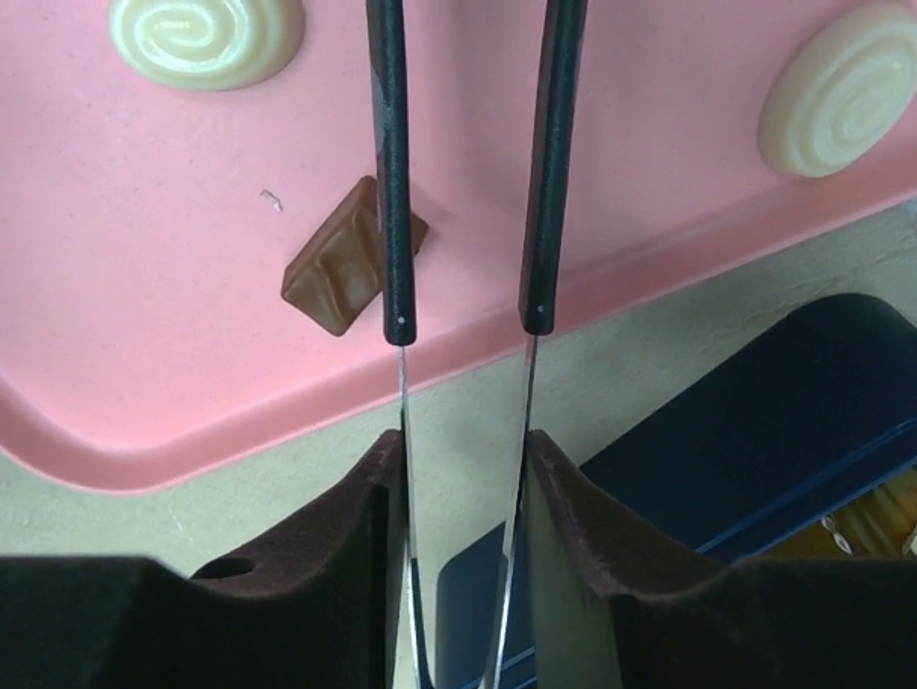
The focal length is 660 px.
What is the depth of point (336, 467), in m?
0.216
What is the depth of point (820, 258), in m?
0.178
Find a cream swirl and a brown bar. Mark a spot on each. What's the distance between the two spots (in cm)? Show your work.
Cream swirl: at (198, 44), depth ≈ 12.9 cm
Brown bar: at (333, 279), depth ≈ 15.7 cm
Gap in the image plane ≈ 4.7 cm
Depth gap = 15.7 - 12.9 = 2.8 cm
Straight-line distance = √(gap in the image plane² + depth gap²) = √(4.7² + 2.8²) = 5.5 cm
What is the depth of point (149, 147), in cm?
15.3
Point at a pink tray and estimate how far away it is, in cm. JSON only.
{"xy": [56, 243], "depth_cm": 16.5}
